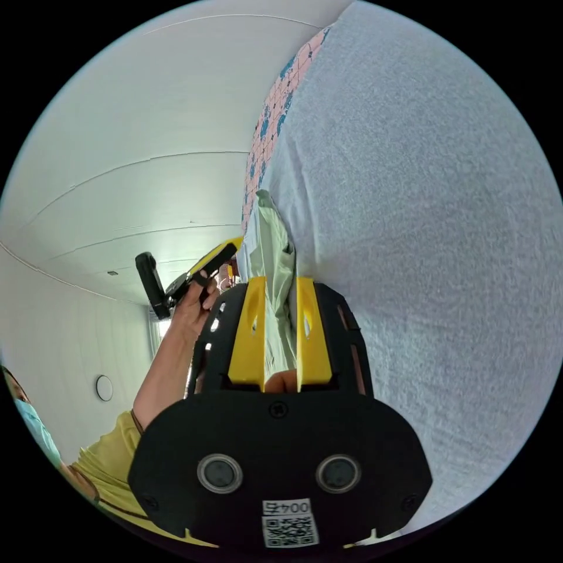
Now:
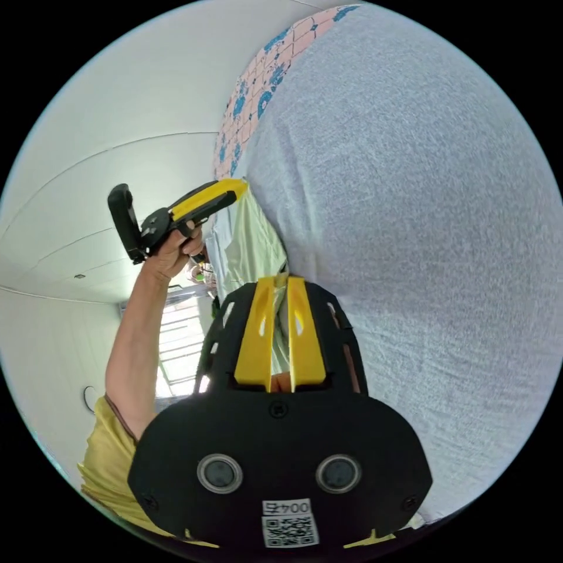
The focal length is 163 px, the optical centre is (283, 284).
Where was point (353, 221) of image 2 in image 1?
[336, 203]
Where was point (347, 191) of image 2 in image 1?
[331, 181]
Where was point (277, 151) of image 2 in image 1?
[288, 163]
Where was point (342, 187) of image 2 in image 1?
[328, 179]
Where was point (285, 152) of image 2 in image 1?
[294, 162]
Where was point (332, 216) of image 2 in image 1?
[323, 204]
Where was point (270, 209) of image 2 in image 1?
[284, 211]
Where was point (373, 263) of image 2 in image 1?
[351, 232]
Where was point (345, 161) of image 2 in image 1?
[329, 159]
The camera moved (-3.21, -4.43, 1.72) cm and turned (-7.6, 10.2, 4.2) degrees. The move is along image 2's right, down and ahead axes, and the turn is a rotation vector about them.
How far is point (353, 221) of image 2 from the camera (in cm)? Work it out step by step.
Match in image 1: (336, 203)
Lens distortion: too large to triangulate
Estimated depth ≈ 10.4 cm
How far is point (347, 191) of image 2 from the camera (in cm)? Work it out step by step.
Match in image 1: (331, 181)
Lens distortion: too large to triangulate
Estimated depth ≈ 10.1 cm
